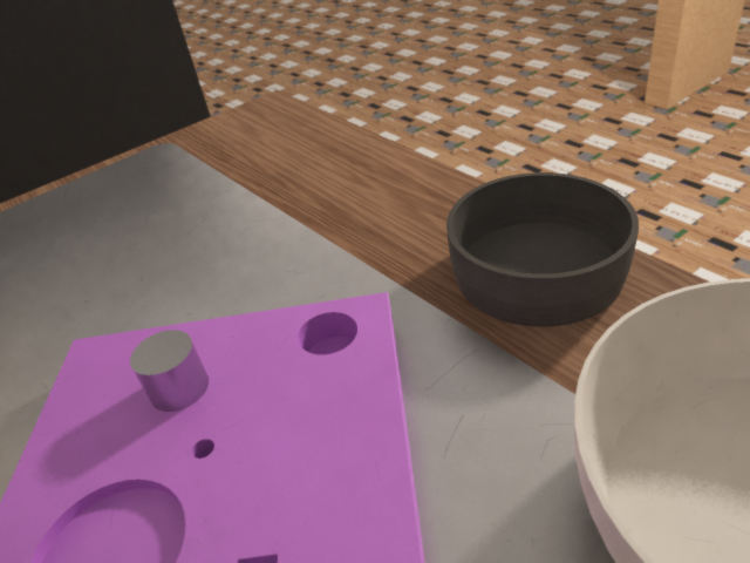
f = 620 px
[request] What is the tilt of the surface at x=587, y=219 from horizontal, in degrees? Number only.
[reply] 83
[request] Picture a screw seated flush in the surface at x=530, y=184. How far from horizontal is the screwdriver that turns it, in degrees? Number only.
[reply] 1
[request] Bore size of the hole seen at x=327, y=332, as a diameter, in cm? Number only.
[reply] 2.3
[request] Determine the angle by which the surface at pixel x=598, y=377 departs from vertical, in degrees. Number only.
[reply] 8
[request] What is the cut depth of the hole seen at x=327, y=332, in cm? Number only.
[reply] 1.3
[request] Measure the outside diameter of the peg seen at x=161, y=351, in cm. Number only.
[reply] 2.2
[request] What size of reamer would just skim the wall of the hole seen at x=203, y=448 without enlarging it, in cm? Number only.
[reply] 0.8
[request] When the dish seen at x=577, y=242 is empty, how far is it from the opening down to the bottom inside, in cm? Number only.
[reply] 2.5
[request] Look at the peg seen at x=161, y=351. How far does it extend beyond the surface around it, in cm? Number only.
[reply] 1.9
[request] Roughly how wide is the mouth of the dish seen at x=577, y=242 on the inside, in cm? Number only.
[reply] 7.3
